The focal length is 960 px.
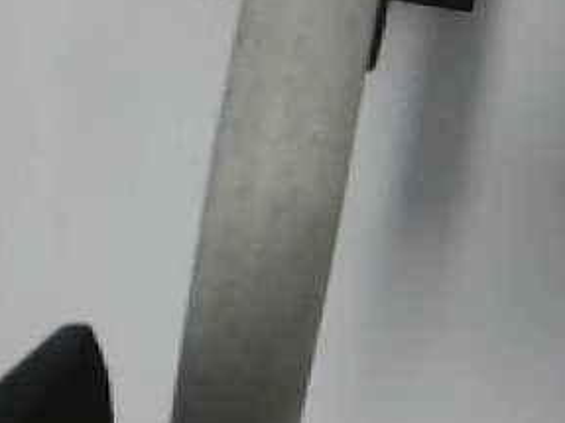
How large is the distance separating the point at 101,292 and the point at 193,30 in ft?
0.281

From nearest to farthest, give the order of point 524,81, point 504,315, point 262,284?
1. point 262,284
2. point 524,81
3. point 504,315

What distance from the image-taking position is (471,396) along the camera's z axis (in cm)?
30.5

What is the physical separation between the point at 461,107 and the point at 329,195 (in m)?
0.154

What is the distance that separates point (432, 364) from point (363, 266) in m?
0.040

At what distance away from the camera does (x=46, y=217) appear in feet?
0.959

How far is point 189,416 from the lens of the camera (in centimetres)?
13.8

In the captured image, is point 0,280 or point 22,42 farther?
point 0,280

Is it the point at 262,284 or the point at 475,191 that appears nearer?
the point at 262,284

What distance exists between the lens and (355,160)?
28.0 centimetres

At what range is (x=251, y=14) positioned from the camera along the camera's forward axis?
0.126 m

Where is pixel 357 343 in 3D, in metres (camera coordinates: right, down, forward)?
(0.023, 0.041, 0.301)

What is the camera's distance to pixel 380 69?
27.1 cm

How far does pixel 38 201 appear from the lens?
0.954ft

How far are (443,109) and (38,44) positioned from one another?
115 mm

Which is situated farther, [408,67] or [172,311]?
[172,311]

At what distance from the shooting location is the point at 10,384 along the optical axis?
102 millimetres

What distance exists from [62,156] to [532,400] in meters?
0.163

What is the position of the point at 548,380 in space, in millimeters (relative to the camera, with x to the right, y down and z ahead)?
(84, 54, 301)

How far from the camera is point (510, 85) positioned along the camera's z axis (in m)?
0.270

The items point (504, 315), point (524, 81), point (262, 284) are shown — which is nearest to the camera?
point (262, 284)

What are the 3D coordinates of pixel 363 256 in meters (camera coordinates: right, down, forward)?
(0.024, 0.014, 0.290)

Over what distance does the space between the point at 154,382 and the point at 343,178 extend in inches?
7.67
